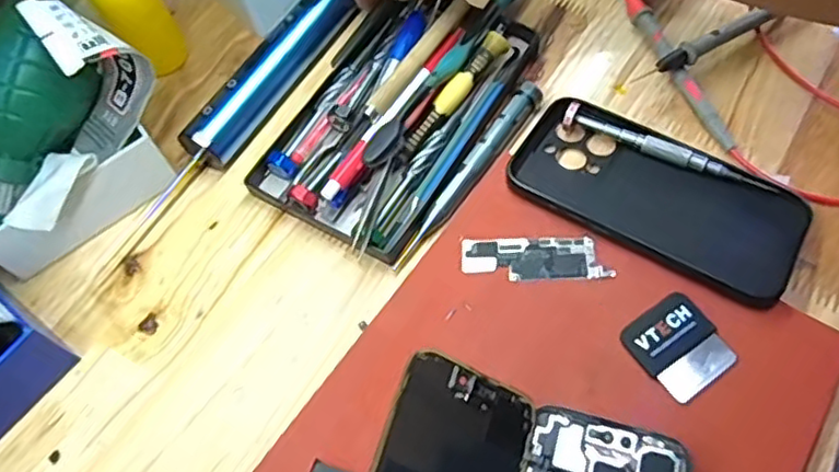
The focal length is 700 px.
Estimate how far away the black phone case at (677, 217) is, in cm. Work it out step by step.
Edge pixels: (529, 131), (797, 262)
Actual size parallel to the image plane ≈ 15.6 cm
Apparent size = sqrt((797 - 529)^2 + (262 - 131)^2) = 298 px
Depth = focal length * actual size / apparent size = 700 * 15.6 / 298 = 36.6 cm
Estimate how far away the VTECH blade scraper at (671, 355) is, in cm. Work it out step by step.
Edge pixels: (648, 309), (709, 387)
Actual size parallel to the image plane ≈ 4.6 cm
Apparent size = sqrt((709 - 648)^2 + (387 - 309)^2) = 99 px
Depth = focal length * actual size / apparent size = 700 * 4.6 / 99 = 32.5 cm
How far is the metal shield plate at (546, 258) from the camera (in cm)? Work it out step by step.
Edge pixels: (462, 272), (613, 270)
Actual size parallel to the image plane ≈ 7.6 cm
Apparent size = sqrt((613 - 462)^2 + (272 - 270)^2) = 151 px
Depth = focal length * actual size / apparent size = 700 * 7.6 / 151 = 35.2 cm
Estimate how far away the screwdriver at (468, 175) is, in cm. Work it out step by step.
Edge pixels: (538, 87), (395, 267)
Actual size parallel to the image plane ≈ 12.7 cm
Apparent size = sqrt((538 - 395)^2 + (267 - 87)^2) = 230 px
Depth = focal length * actual size / apparent size = 700 * 12.7 / 230 = 38.7 cm
